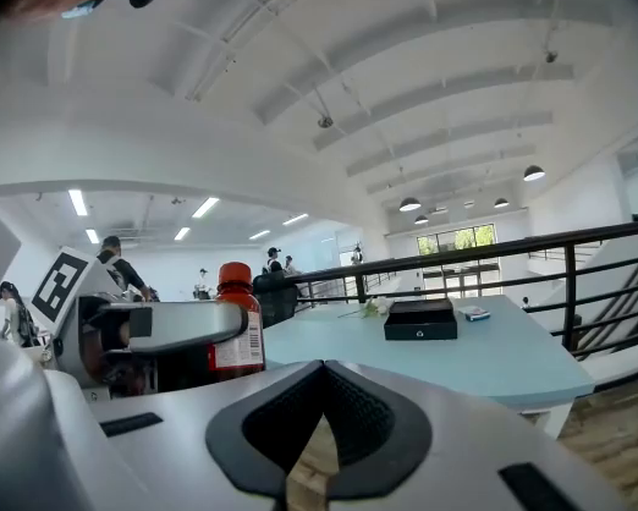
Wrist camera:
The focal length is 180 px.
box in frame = yep
